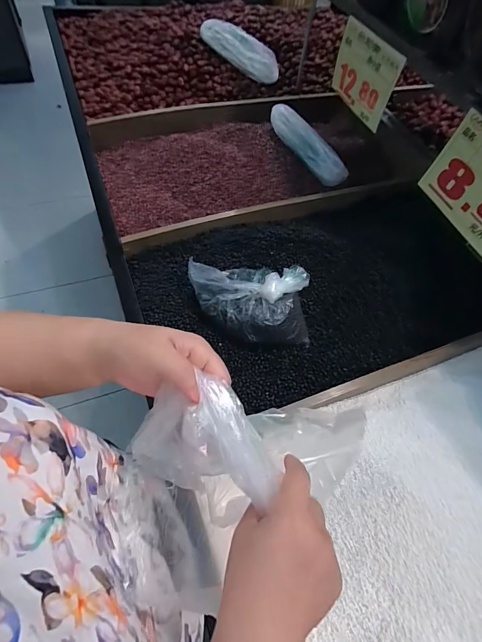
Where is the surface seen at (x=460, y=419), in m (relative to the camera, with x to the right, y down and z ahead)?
(0.353, 0.159, 0.563)

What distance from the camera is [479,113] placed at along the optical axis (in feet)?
1.918

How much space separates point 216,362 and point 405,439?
1.275ft

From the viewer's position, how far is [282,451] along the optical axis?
33.2cm

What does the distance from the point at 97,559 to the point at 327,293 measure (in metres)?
0.566

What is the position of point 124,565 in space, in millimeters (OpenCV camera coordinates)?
(-94, 199, 284)

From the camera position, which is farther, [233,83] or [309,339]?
[233,83]

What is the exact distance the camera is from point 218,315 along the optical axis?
0.614 m

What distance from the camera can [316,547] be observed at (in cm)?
24.7

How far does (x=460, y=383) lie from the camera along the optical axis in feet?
2.030

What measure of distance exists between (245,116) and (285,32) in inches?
15.41

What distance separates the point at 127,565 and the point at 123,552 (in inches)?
0.41

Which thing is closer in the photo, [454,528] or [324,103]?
[454,528]

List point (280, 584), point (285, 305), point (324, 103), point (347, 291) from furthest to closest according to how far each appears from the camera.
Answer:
point (324, 103)
point (347, 291)
point (285, 305)
point (280, 584)

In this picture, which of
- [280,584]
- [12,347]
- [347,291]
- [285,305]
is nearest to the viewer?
[280,584]

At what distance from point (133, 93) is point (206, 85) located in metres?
0.218

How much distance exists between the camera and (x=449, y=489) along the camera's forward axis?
1.541 ft

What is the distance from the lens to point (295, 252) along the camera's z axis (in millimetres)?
718

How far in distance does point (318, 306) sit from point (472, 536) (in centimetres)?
41.0

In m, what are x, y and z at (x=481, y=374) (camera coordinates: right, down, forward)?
(0.432, 0.097, 0.630)

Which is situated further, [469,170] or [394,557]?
[469,170]

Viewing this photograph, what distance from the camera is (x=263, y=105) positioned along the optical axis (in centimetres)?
101.2

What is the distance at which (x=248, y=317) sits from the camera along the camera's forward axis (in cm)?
59.7
